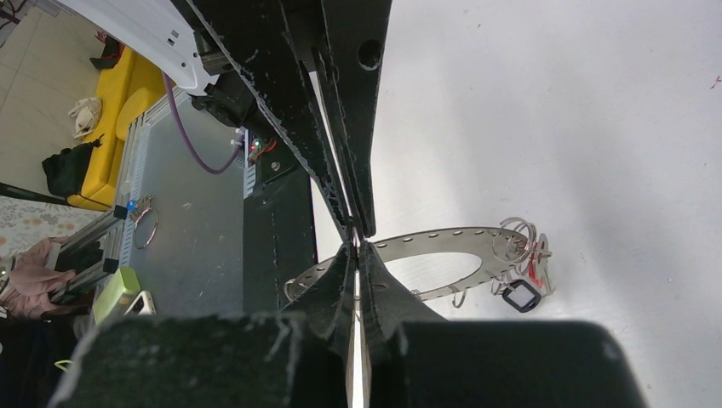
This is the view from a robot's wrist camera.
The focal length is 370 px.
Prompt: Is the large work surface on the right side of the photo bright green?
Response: No, that surface is a pale whitish grey.

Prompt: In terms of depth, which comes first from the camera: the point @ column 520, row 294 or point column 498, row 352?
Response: point column 498, row 352

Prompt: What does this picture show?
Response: A dark gripper points down at a flat metal ring with small rings attached on a pale surface, with a cluttered room including something yellow off to the left.

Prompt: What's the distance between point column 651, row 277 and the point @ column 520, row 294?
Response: about 9.3cm

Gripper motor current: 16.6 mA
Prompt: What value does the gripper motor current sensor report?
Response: 16.6 mA

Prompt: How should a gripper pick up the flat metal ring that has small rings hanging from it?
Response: Grip the flat metal band firmly by its edge and lift slowly, so the attached small rings don't snag or swing.

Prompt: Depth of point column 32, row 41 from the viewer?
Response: about 243.0cm

